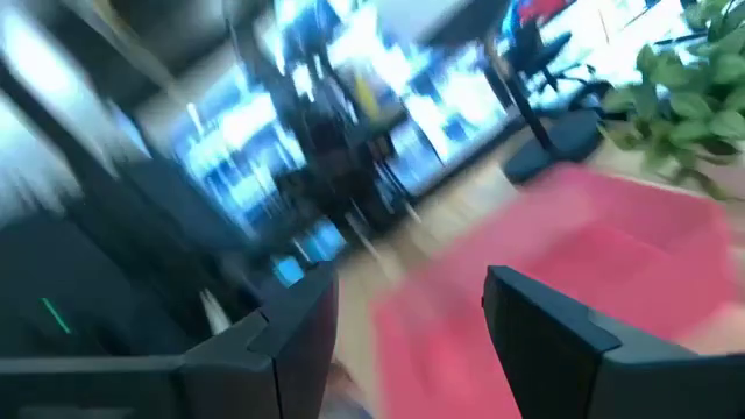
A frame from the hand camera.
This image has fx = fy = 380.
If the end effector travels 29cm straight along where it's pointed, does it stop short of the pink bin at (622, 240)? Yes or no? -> no
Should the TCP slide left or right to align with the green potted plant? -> right
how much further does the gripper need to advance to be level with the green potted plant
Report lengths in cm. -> 16.8cm
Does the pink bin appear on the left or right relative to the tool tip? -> right
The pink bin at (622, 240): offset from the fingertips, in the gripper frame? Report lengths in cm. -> 21.4cm right, 9.2cm down and 21.9cm forward
